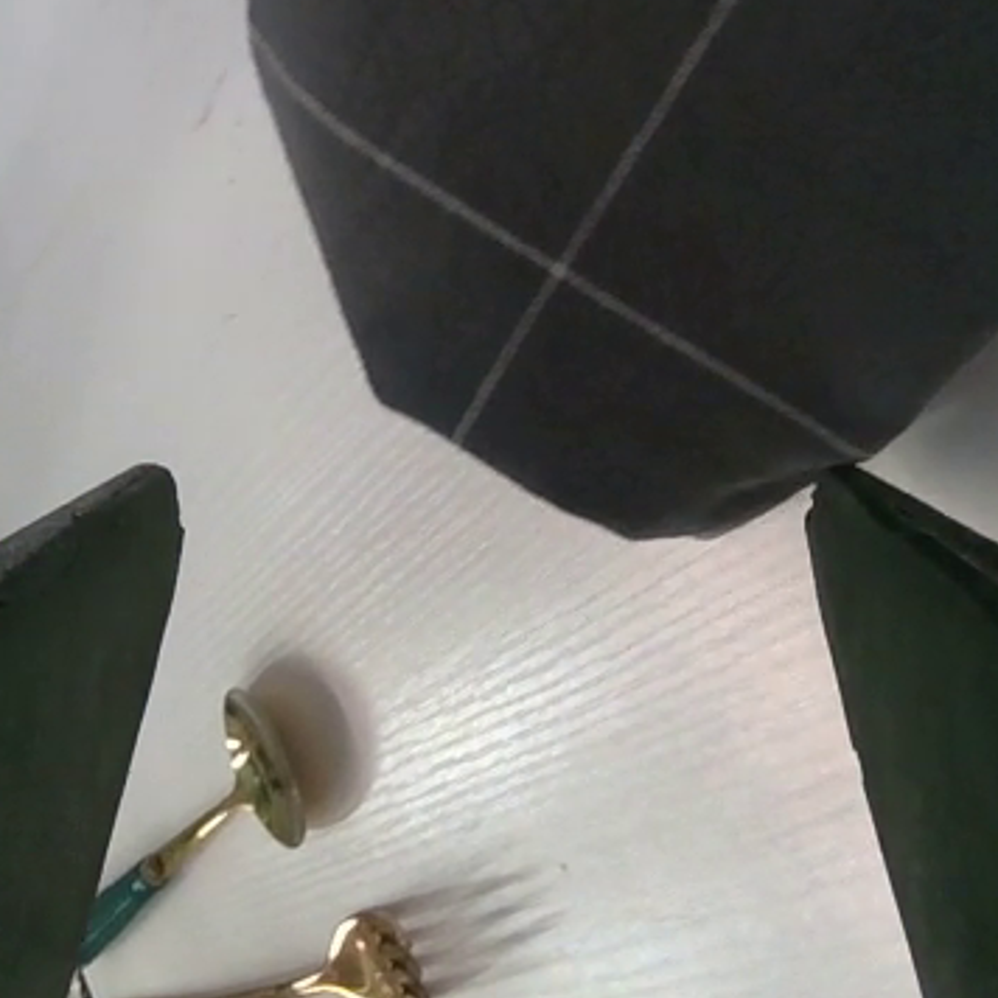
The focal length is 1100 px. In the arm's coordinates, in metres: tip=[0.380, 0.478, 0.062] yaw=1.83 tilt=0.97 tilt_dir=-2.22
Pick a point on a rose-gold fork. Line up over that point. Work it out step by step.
Rose-gold fork: pixel (374, 974)
Where the gripper would land: (674, 422)
Gap right in the image ~ -0.075 m
Gap up in the image ~ -0.145 m
Image right, in the arm's axes = (cos(yaw), sin(yaw)) = (cos(1.83), sin(1.83)) = (-0.256, 0.967)
Image up, in the arm's axes = (-sin(yaw), cos(yaw)) = (-0.967, -0.256)
Move = gap right * image right + gap up * image up = -0.075 * (-0.256, 0.967) + (-0.145) * (-0.967, -0.256) = (0.159, -0.035) m
New position = tip + move = (0.380, 0.478) + (0.159, -0.035) = (0.539, 0.443) m
Distance to move = sqrt(0.159**2 + (-0.035)**2) = 0.163 m
Lined up before the move (within 0.02 m)? 0.163 >= 0.02, so no
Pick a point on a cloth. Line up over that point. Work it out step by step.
Cloth: pixel (716, 43)
Where the gripper would land: (674, 422)
Gap right in the image ~ 0.032 m
Gap up in the image ~ 0.057 m
Image right, in the arm's axes = (cos(yaw), sin(yaw)) = (cos(1.83), sin(1.83)) = (-0.256, 0.967)
Image up, in the arm's axes = (-sin(yaw), cos(yaw)) = (-0.967, -0.256)
Move = gap right * image right + gap up * image up = 0.032 * (-0.256, 0.967) + 0.057 * (-0.967, -0.256) = (-0.063, 0.016) m
New position = tip + move = (0.380, 0.478) + (-0.063, 0.016) = (0.317, 0.494) m
Distance to move = sqrt((-0.063)**2 + 0.016**2) = 0.065 m
Lined up before the move (within 0.02 m)? 0.065 >= 0.02, so no
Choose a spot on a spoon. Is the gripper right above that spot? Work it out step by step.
Spoon: pixel (262, 766)
Where the gripper would land: (674, 422)
Gap right in the image ~ -0.101 m
Gap up in the image ~ -0.097 m
Image right, in the arm's axes = (cos(yaw), sin(yaw)) = (cos(1.83), sin(1.83)) = (-0.256, 0.967)
Image up, in the arm's axes = (-sin(yaw), cos(yaw)) = (-0.967, -0.256)
Move = gap right * image right + gap up * image up = -0.101 * (-0.256, 0.967) + (-0.097) * (-0.967, -0.256) = (0.120, -0.073) m
New position = tip + move = (0.380, 0.478) + (0.120, -0.073) = (0.500, 0.405) m
Distance to move = sqrt(0.120**2 + (-0.073)**2) = 0.140 m
Lined up (within 0.02 m)? 0.140 >= 0.02, so no
